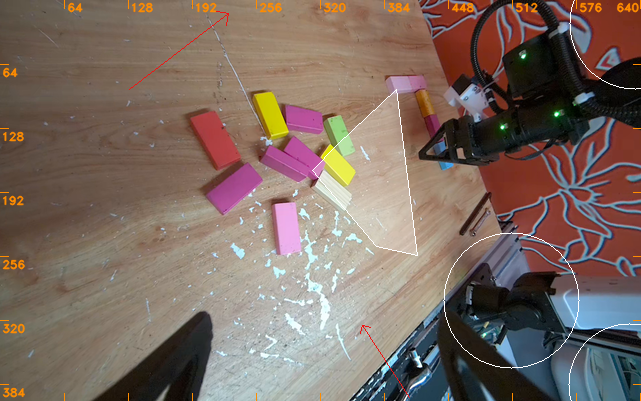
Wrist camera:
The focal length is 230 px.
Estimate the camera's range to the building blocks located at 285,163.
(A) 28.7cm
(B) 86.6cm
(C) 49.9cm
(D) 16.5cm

(A) 28.7cm

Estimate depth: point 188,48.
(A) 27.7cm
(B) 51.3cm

(A) 27.7cm

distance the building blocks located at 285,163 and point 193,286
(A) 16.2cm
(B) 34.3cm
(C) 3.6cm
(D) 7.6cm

(A) 16.2cm

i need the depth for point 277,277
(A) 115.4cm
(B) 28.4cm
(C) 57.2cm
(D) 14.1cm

(B) 28.4cm

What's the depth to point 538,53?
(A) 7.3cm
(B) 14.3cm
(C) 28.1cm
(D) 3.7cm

(C) 28.1cm

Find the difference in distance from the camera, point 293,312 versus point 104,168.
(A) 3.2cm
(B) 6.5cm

(B) 6.5cm

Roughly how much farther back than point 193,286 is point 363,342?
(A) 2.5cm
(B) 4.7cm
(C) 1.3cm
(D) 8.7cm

(D) 8.7cm

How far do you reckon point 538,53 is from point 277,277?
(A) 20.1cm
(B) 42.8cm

(B) 42.8cm

